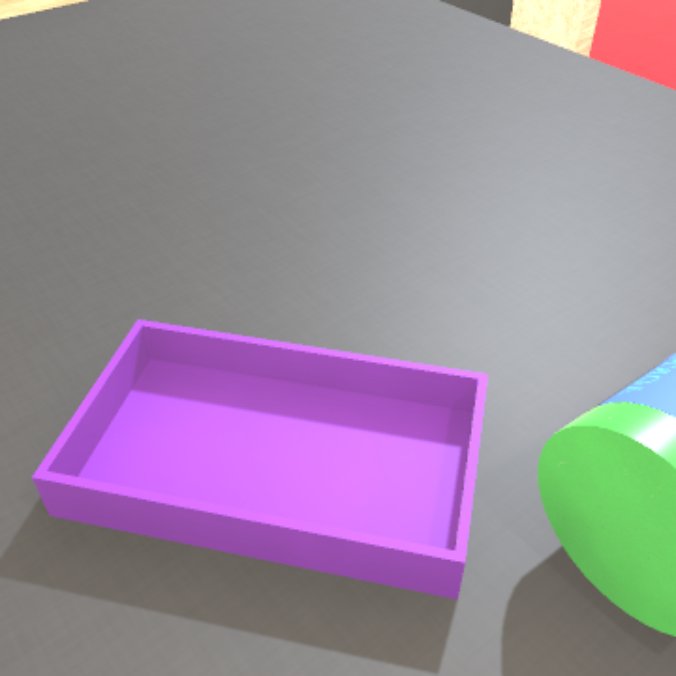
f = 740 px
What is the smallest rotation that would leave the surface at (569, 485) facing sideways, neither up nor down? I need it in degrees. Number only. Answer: 0
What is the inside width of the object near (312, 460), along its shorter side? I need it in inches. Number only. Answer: 3
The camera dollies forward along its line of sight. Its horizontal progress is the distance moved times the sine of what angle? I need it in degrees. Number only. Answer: 48
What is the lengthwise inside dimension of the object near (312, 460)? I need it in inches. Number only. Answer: 5
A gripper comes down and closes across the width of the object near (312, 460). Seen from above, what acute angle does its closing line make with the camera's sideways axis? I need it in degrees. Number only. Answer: 76
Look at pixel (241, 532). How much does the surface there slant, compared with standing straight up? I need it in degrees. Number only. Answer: 0
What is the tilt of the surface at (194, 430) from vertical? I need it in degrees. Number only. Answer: 90
